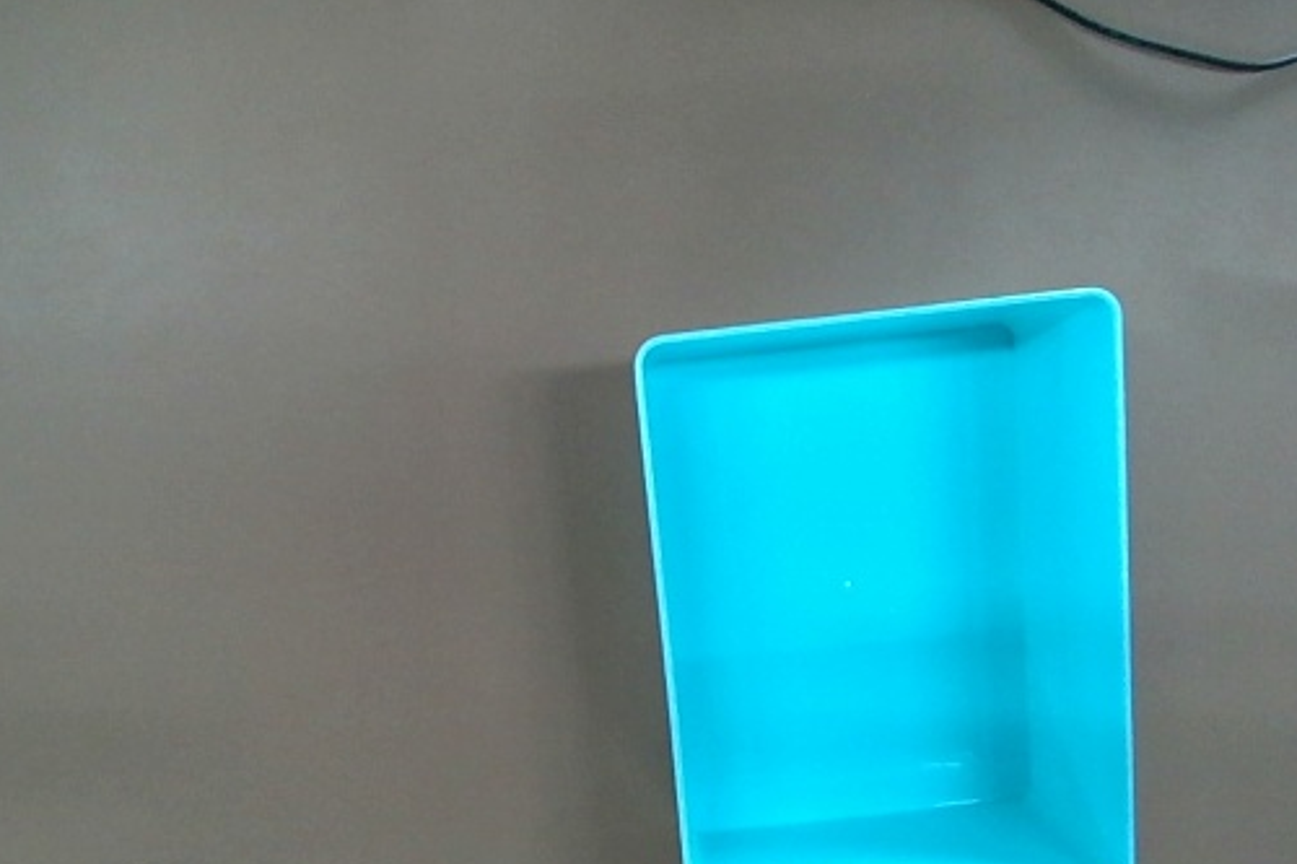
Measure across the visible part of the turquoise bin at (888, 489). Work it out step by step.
Real span ≈ 25.5 cm
Edges: (663, 635), (1128, 589)
Span in the image = √((1128 - 663)² + (635 - 589)²) = 467 px
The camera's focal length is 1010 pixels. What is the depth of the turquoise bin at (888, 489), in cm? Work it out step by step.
Depth = focal length × real span / span in the image = 1010 × 25.5 / 467 = 55.1 cm
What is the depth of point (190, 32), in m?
0.567
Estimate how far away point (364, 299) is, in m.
0.590
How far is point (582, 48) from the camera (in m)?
0.568
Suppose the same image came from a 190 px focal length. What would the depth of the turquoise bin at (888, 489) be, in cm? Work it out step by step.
Depth = focal length × real span / span in the image = 190 × 25.5 / 467 = 10.4 cm
